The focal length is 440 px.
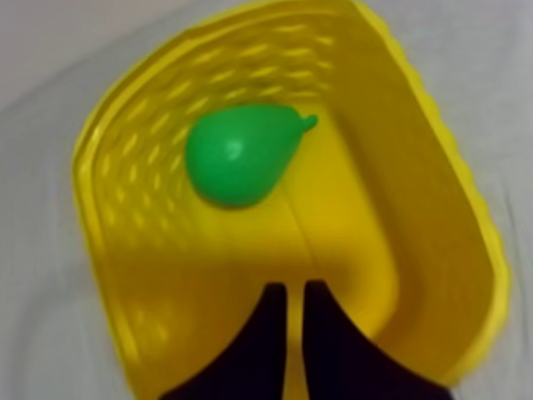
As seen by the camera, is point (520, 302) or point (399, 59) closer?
point (399, 59)

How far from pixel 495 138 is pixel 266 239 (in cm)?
18.3

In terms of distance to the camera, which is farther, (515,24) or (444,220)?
(515,24)

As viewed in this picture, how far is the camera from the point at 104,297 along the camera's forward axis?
0.721 ft

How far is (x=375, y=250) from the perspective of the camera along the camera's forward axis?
11.45 inches

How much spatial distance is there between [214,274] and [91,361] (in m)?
0.145

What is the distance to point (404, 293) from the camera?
27.6 cm

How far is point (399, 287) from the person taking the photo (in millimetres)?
279

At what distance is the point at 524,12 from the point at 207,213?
306 millimetres

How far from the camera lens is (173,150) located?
292 mm

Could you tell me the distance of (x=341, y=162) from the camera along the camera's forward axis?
1.018 feet

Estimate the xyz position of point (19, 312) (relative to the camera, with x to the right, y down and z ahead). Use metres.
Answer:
(-0.244, 0.109, 0.367)

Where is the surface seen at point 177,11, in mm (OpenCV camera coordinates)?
(-88, -182, 385)

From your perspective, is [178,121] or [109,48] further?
[109,48]

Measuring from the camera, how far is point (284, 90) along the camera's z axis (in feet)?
0.951

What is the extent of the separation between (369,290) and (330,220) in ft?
0.185

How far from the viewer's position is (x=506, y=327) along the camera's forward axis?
0.820 feet

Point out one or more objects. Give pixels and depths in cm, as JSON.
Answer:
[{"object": "yellow basket", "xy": [451, 212], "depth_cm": 18.5}]
